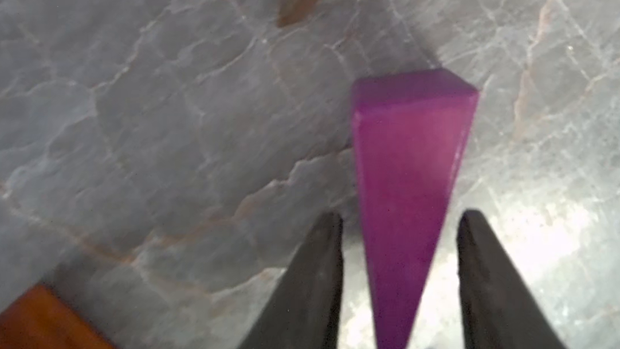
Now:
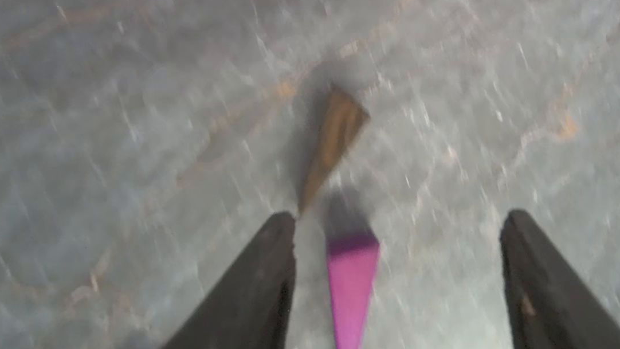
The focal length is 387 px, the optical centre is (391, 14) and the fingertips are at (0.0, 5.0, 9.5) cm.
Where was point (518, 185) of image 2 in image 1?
out of view
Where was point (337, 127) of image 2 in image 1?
out of view
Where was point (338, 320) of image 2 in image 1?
[375, 229]
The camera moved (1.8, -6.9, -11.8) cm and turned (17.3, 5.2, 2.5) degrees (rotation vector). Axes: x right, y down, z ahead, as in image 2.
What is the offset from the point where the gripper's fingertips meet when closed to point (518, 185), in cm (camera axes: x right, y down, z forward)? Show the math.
In image 1: out of view, so can't triangulate
Depth ≈ 23.9 cm
Right of the camera ≈ 7.8 cm
Down from the camera ≈ 9.9 cm
Offset = (right, down, depth) - fingertips = (7.8, 9.9, 23.9) - (0.0, 5.0, 9.5) = (7.8, 4.9, 14.4) cm
Between the fingers? no
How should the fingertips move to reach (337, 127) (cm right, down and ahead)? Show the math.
In image 1: out of view, so can't triangulate
Depth ≈ 20.0 cm
Right of the camera ≈ -2.8 cm
Down from the camera ≈ 5.5 cm
Offset = (right, down, depth) - fingertips = (-2.8, 5.5, 20.0) - (0.0, 5.0, 9.5) = (-2.8, 0.5, 10.5) cm
Between the fingers? no
